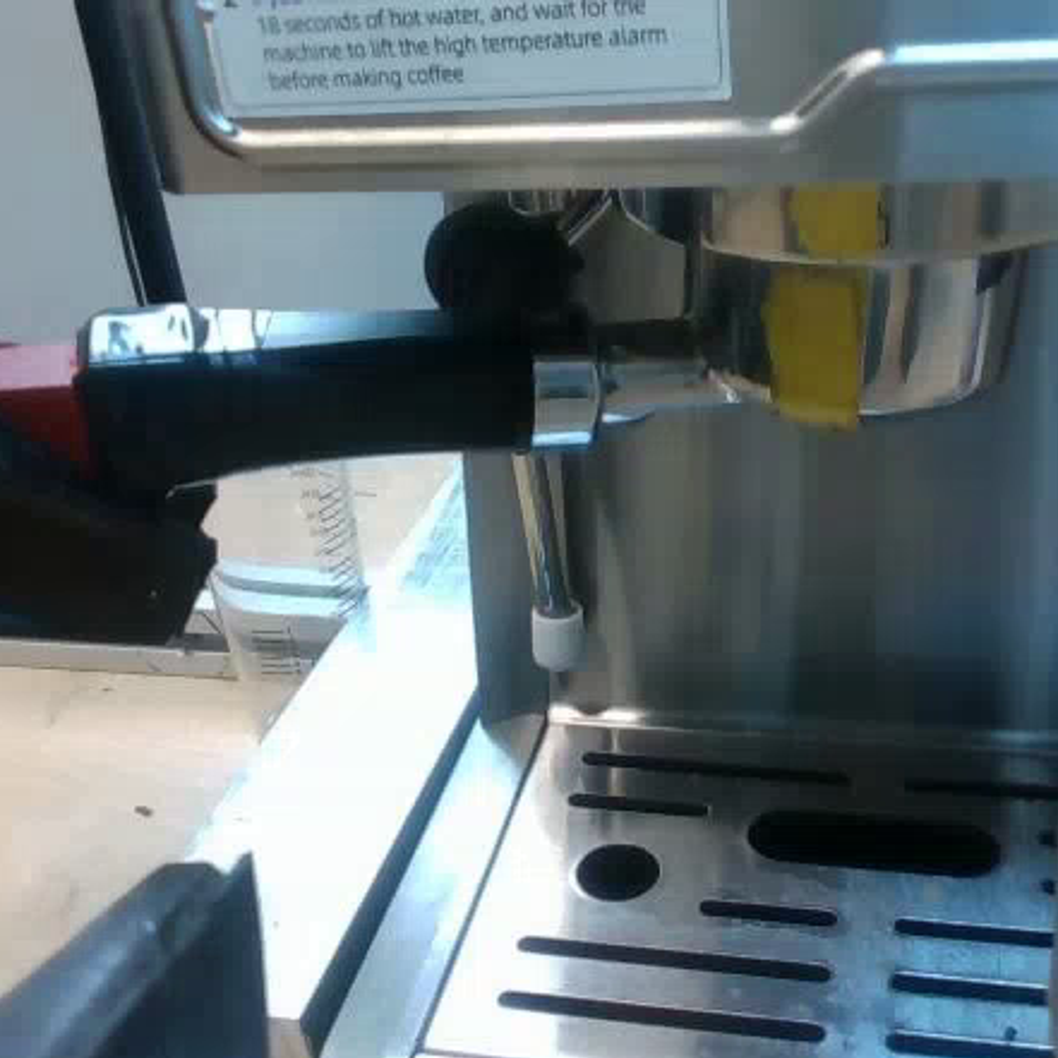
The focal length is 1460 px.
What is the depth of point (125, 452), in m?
0.23
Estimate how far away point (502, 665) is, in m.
0.38
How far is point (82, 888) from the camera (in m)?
0.42
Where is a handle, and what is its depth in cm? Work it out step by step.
Pixel: (193, 394)
Edge pixels: (82, 407), (531, 362)
Size in the image = sqrt((531 - 82)^2 + (407 - 362)^2) = 451 px
True size ≈ 7.4 cm
Distance = focal length * true size / size in the image = 1460 * 7.4 / 451 = 24.0 cm
